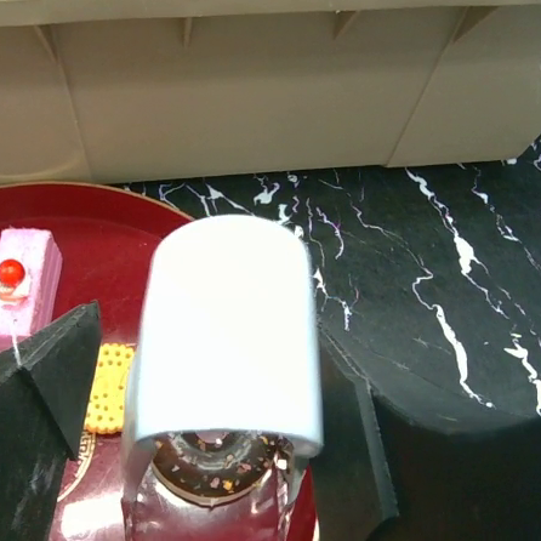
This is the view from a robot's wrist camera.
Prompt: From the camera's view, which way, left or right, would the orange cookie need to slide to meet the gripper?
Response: right

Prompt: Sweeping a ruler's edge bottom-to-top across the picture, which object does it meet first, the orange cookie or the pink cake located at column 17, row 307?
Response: the orange cookie

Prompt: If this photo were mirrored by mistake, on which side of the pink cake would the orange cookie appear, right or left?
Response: left

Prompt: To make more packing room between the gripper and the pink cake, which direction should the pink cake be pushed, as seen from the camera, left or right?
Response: left

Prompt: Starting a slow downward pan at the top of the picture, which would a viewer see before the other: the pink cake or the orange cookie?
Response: the pink cake

